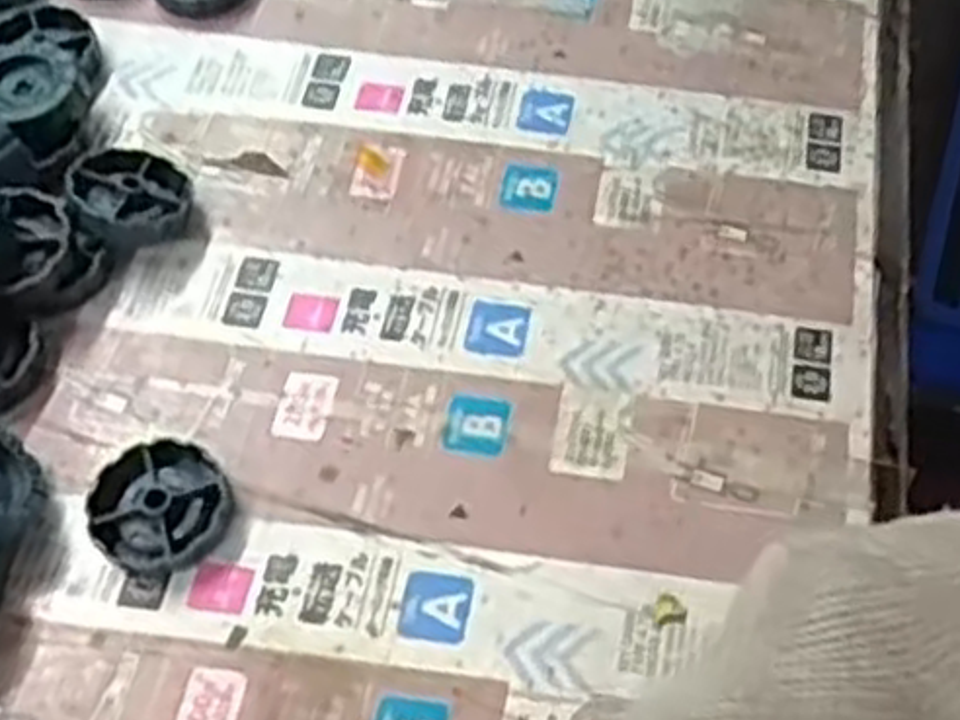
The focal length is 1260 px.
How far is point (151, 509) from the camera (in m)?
0.365
